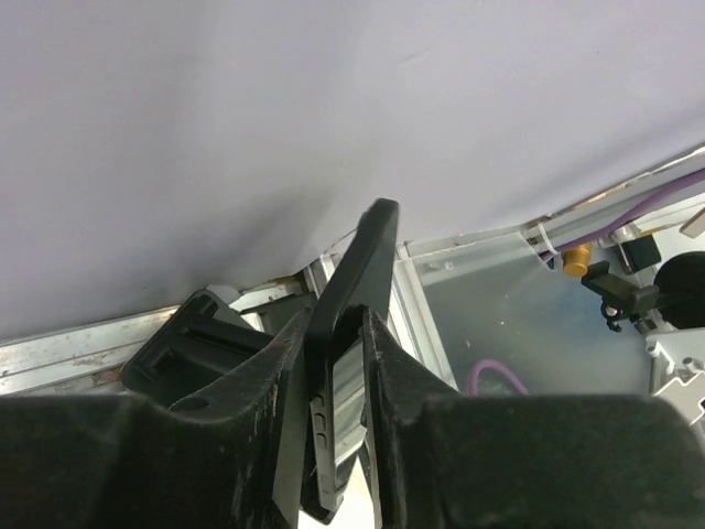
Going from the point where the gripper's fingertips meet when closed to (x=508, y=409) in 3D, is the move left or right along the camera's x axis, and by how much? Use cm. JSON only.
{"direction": "right", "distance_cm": 1.8}

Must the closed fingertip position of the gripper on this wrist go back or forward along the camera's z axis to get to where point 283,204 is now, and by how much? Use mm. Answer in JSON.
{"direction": "forward", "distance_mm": 40}

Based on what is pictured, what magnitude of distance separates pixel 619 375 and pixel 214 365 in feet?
1.59

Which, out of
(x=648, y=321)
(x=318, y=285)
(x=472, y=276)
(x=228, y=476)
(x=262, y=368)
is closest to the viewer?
(x=228, y=476)

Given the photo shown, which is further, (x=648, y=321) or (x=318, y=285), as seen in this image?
(x=648, y=321)

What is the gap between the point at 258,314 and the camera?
307mm

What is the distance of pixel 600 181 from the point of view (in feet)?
1.27

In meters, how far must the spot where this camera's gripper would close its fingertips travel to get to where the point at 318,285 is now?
0.18

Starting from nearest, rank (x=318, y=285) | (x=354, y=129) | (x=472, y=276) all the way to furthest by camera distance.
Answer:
(x=354, y=129), (x=318, y=285), (x=472, y=276)

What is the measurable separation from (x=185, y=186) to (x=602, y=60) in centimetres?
15.6

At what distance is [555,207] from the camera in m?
0.44

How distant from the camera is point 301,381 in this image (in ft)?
0.37

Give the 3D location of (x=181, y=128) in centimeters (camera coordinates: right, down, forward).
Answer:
(-4.5, -3.6, 11.1)

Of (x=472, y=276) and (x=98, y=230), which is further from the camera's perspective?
(x=472, y=276)

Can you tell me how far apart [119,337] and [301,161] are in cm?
17.8

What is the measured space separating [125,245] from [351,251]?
0.10m

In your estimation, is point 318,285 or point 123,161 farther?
point 318,285

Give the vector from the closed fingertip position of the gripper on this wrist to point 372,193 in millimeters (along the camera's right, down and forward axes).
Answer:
(15, -56, 66)

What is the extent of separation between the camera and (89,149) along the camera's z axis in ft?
0.35

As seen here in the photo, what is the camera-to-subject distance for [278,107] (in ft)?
0.38

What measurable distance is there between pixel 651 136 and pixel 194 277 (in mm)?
313

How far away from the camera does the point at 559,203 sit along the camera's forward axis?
1.411 ft

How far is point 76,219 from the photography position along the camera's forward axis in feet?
0.45

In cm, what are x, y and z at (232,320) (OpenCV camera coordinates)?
(-7.0, 3.0, 24.6)

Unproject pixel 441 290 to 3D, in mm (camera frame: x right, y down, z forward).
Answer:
(75, 21, 381)

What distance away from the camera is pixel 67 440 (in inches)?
1.26

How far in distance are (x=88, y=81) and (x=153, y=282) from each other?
0.16m
